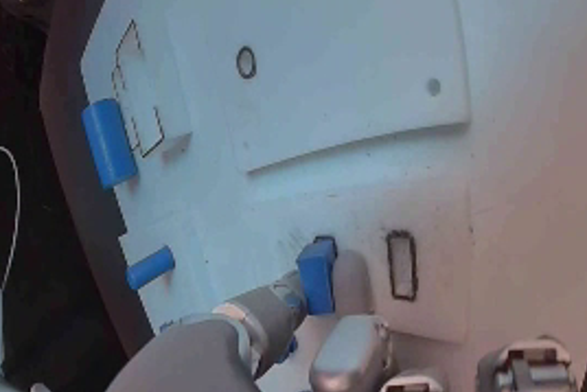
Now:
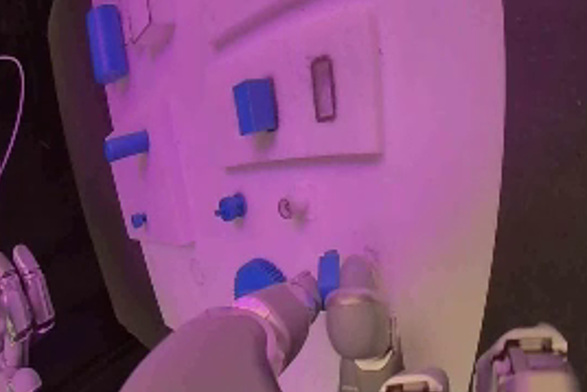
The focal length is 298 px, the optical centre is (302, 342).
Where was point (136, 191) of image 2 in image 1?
[165, 307]
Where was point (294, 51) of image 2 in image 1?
[364, 216]
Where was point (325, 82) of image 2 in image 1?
[404, 259]
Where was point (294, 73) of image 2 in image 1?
[364, 241]
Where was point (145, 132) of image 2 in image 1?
[167, 249]
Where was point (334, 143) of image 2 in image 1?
[412, 323]
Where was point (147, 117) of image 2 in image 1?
[168, 232]
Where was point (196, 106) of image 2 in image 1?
[228, 232]
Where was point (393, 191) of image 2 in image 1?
[471, 369]
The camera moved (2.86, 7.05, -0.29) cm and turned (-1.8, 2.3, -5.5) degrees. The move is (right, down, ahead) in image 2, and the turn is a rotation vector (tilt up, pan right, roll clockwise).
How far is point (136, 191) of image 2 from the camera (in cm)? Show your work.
In image 1: (165, 307)
Lens distortion: too large to triangulate
Depth by eye ≈ 26.5 cm
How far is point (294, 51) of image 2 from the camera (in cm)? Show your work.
In image 1: (364, 216)
Lens distortion: too large to triangulate
Depth by eye ≈ 11.8 cm
